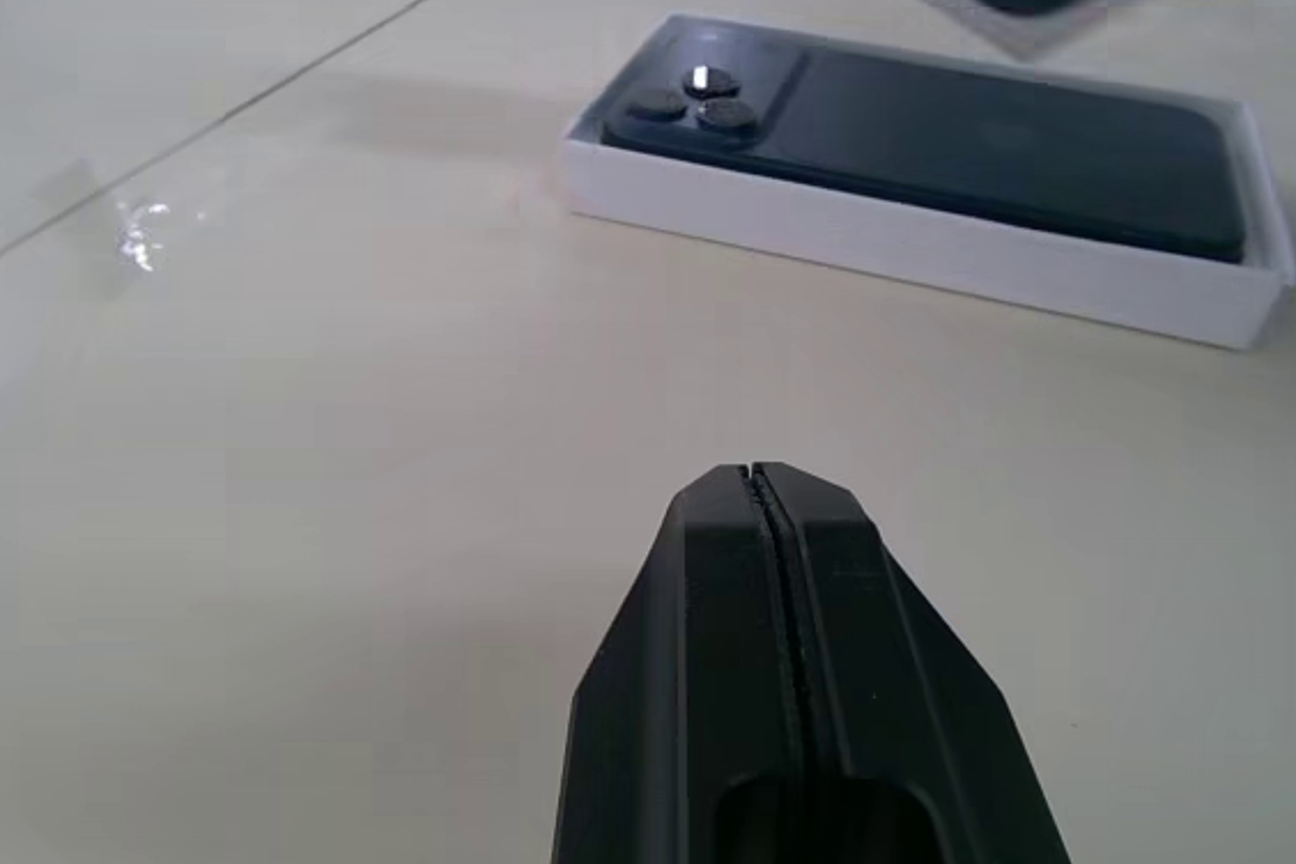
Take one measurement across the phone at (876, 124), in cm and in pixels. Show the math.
Physical size ≈ 15.5 cm
Edge pixels: (622, 77), (1236, 192)
Size in the image = √((1236 - 622)² + (192 - 77)²) = 625 px
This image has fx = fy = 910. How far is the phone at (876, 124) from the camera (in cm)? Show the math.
Depth = focal length × physical size / size in the image = 910 × 15.5 / 625 = 22.6 cm
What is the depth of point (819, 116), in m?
0.233
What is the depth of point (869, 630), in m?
0.067
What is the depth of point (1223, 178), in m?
0.215
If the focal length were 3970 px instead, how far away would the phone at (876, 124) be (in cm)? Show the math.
Depth = focal length × physical size / size in the image = 3970 × 15.5 / 625 = 98.5 cm
